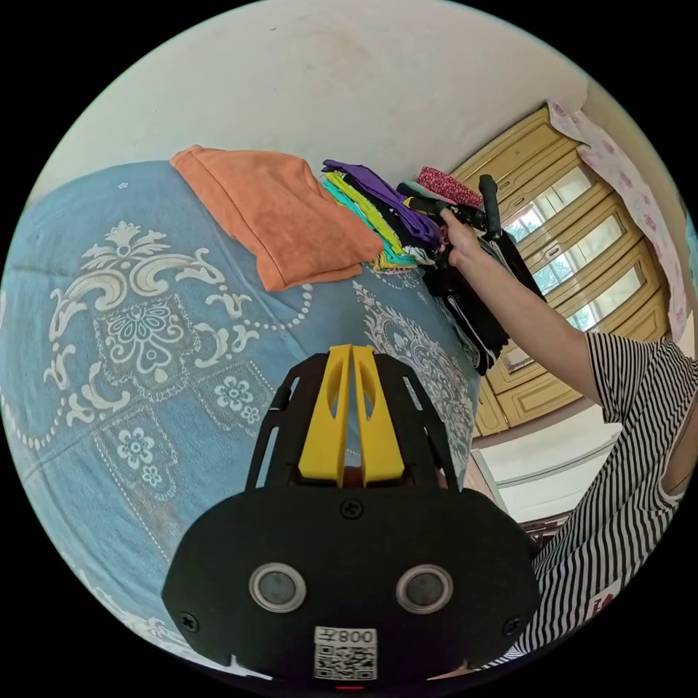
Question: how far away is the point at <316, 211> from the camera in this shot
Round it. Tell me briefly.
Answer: Depth: 28 cm.

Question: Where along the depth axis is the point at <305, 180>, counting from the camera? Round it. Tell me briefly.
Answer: 31 cm.

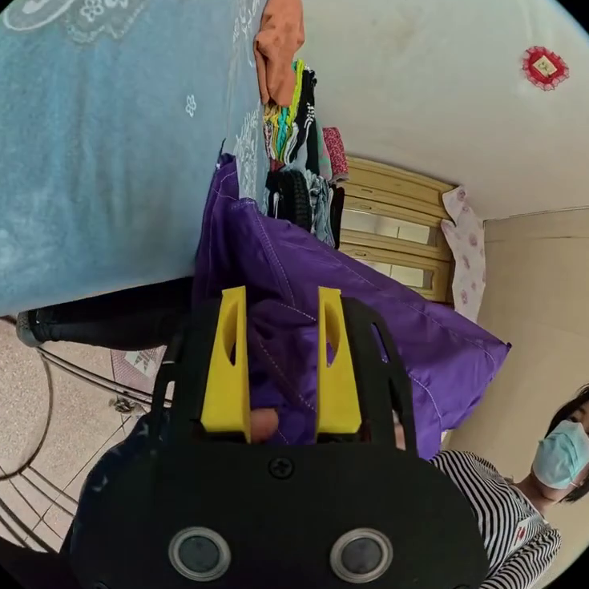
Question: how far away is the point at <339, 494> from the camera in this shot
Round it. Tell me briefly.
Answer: Depth: 4 cm.

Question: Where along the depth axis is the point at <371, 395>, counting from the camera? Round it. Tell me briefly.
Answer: 7 cm.

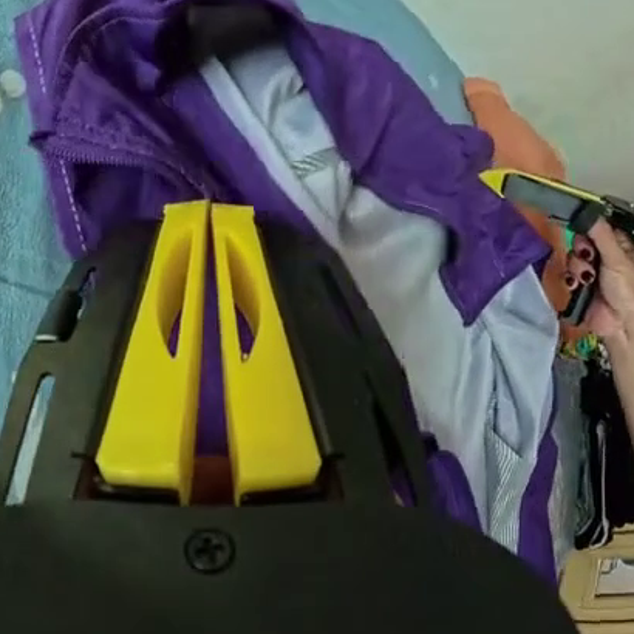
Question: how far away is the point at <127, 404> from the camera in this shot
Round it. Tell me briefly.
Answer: Depth: 7 cm.

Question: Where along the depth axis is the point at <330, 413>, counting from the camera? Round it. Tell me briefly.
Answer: 8 cm.

